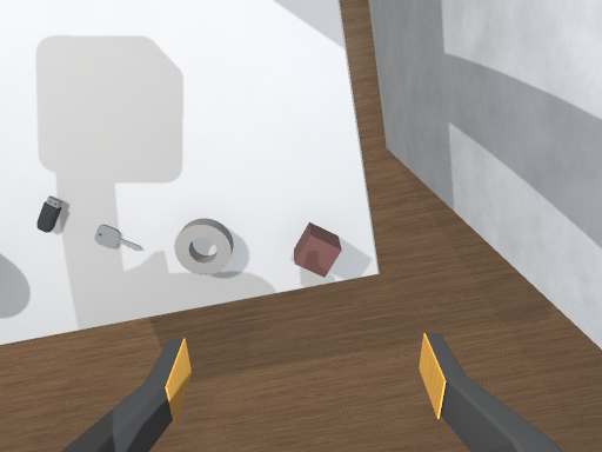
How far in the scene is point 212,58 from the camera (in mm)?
400

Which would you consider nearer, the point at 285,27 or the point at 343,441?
the point at 285,27

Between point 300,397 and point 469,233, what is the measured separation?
0.82 meters

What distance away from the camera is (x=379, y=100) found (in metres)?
1.06

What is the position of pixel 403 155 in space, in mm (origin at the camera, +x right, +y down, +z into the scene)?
(235, -160, 921)

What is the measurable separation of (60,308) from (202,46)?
1.202 ft

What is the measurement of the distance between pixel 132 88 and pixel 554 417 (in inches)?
70.46

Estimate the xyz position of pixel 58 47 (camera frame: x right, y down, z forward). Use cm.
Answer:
(-23.8, -17.4, 39.4)

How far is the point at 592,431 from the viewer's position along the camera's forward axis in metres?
1.54

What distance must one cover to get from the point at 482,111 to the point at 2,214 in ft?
1.86

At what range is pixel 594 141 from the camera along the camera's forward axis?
0.30 meters

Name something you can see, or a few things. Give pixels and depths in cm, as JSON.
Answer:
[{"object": "key", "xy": [112, 238], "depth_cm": 46.9}, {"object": "plug", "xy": [48, 214], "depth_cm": 44.8}, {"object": "block", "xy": [316, 250], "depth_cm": 44.1}]

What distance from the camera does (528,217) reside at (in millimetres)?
417

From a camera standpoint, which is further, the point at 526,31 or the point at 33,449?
the point at 33,449

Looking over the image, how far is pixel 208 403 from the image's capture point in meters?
1.45

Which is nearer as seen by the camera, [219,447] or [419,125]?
[419,125]

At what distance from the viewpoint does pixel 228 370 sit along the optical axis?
1.39 metres

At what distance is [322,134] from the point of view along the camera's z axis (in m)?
0.43
